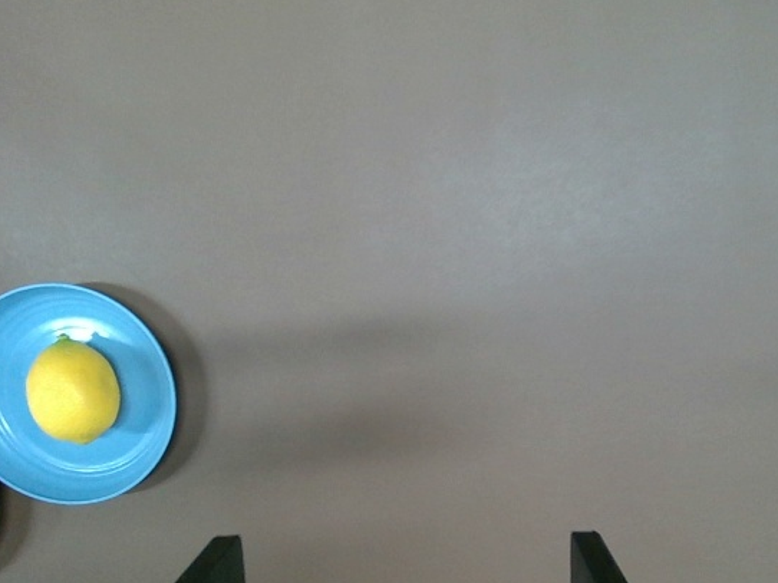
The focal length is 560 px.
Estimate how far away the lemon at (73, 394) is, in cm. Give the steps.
Actual span ≈ 7.6 cm
Opposite edges: (52, 437), (95, 351)
Span in the image = √((95 − 52)² + (437 − 351)²) = 96 px
Distance = focal length × actual span ÷ span in the image = 560 × 7.6 ÷ 96 = 44.3 cm
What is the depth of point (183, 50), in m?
0.462
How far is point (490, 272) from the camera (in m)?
0.482
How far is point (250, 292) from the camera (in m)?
0.489
